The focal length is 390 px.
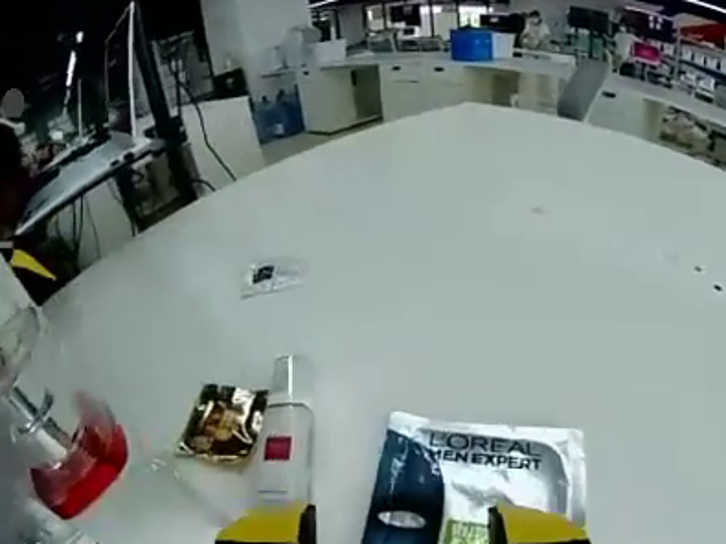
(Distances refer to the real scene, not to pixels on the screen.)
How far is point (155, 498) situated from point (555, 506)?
0.793ft

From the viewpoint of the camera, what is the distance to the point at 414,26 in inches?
185.73

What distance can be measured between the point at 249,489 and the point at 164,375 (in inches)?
5.53

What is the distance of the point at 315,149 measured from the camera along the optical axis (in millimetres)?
727

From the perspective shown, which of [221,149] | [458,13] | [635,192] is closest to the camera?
[635,192]

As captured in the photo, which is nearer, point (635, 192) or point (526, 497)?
point (526, 497)

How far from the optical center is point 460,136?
2.248 ft

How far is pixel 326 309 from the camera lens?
0.32 m

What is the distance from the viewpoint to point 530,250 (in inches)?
13.72

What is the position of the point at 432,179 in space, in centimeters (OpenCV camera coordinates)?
(9.3, -13.0, 51.9)

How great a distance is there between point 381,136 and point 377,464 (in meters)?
0.66

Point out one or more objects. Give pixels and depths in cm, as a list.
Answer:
- flat dark-and-green pouch (462, 543): 14.8 cm

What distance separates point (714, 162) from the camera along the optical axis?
235.3 cm

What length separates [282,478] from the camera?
169 millimetres

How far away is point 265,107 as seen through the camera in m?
3.57

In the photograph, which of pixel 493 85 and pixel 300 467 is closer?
pixel 300 467

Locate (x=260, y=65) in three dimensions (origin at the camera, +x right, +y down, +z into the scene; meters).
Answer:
(-1.098, -2.170, 3.524)

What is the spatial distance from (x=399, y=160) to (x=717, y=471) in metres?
0.57
